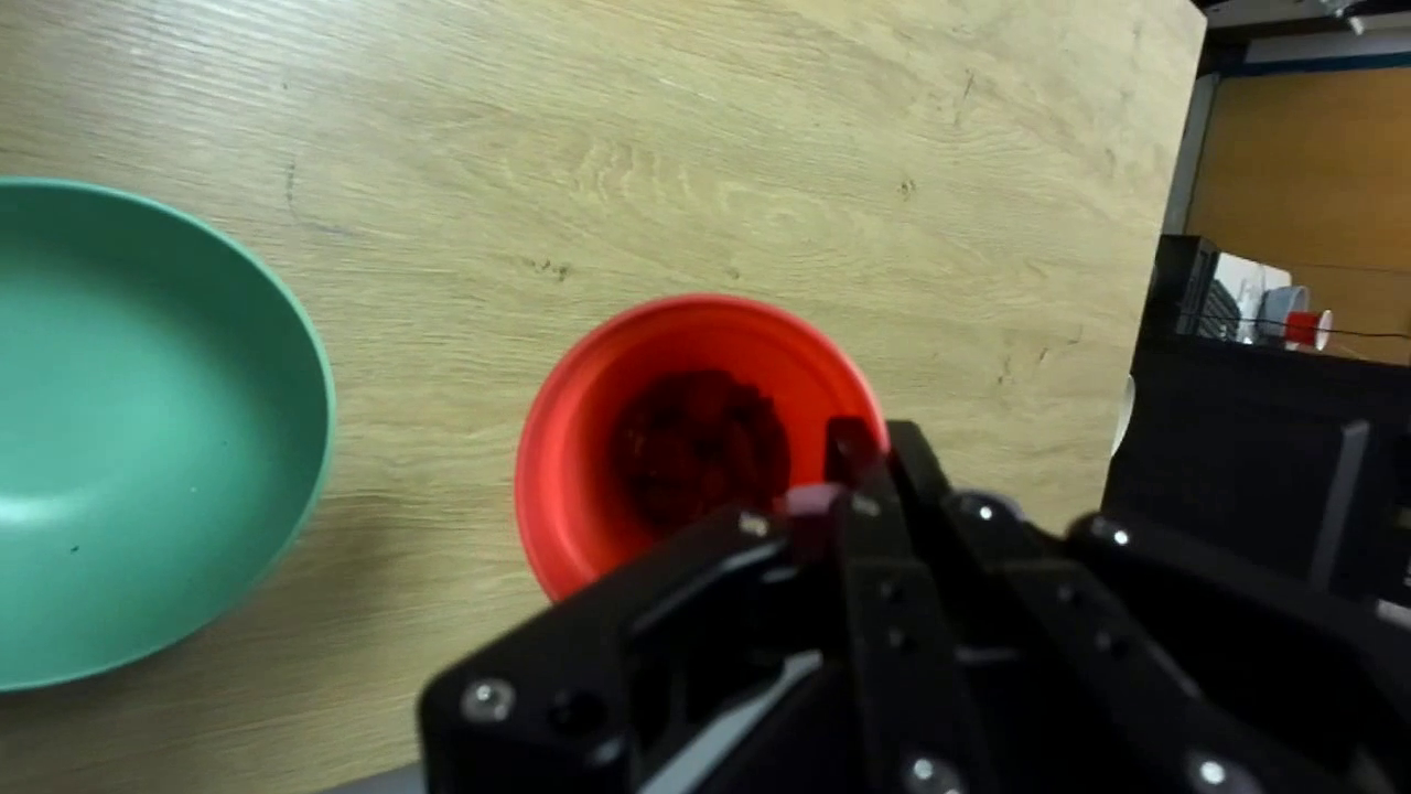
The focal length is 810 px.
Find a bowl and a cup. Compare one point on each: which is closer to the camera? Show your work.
Bowl: pixel (121, 441), depth ≈ 28.3 cm
Cup: pixel (572, 462), depth ≈ 18.5 cm
Depths: 18.5 < 28.3
Closer to the camera: cup
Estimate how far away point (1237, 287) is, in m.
1.633
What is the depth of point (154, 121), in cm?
29.2
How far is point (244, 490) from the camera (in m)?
0.291
